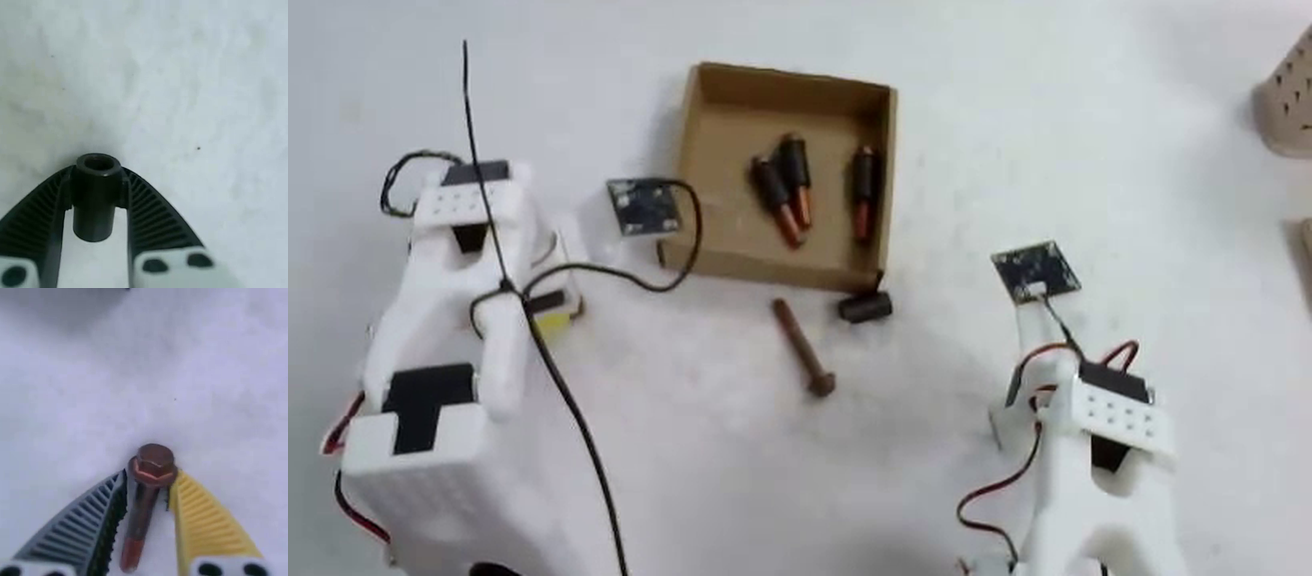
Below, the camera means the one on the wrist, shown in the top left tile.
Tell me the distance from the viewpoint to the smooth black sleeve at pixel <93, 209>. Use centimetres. 11.9 centimetres
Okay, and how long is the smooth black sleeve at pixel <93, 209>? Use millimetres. 41 millimetres
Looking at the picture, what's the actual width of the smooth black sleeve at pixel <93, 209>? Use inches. 0.8 inches
